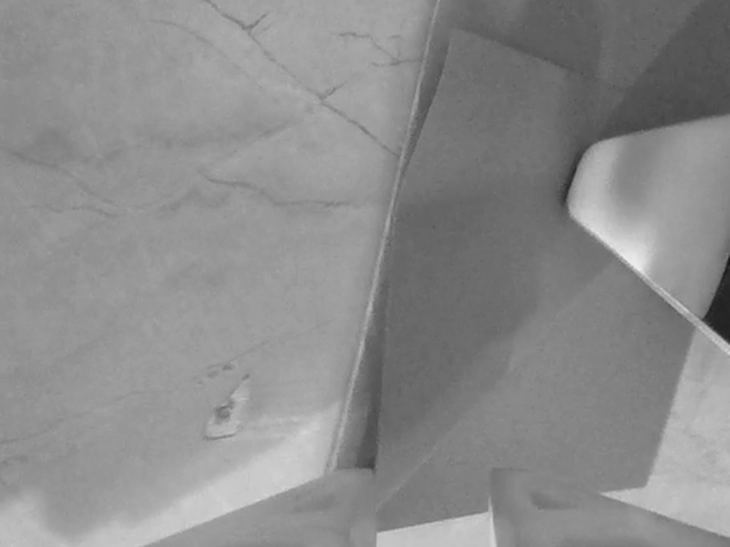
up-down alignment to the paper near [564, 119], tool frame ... 4.4 centimetres up
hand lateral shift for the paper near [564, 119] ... 2.6 centimetres right
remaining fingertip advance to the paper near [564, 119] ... 5.6 centimetres
